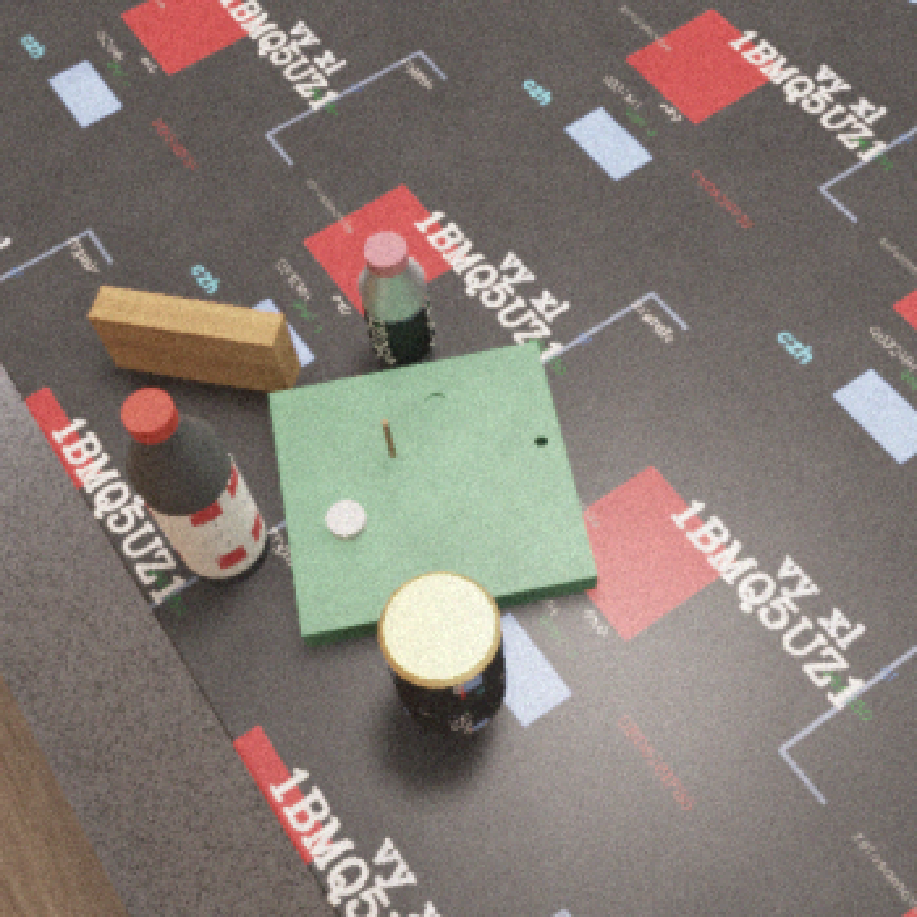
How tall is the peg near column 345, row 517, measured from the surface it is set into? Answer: ~0.010 metres.
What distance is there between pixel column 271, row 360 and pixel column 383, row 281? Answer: ~0.109 metres.
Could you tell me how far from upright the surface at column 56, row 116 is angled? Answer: ~90 degrees.
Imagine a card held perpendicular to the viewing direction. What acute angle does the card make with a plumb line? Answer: ~61 degrees.
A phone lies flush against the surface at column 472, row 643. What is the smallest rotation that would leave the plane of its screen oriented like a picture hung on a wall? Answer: ~89 degrees.
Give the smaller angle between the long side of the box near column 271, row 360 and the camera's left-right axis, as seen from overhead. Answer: ~13 degrees.
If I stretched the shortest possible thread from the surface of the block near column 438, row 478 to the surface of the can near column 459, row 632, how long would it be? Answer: ~0.010 metres.
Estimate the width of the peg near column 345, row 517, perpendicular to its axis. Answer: ~0.027 metres.
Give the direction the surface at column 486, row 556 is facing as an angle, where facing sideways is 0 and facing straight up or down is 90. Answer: ~90 degrees.
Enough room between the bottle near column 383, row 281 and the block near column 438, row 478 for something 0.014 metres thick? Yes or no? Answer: No.
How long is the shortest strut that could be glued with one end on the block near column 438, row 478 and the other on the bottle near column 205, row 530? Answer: ~0.016 metres.
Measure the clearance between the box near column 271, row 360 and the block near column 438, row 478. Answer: ~0.009 metres.
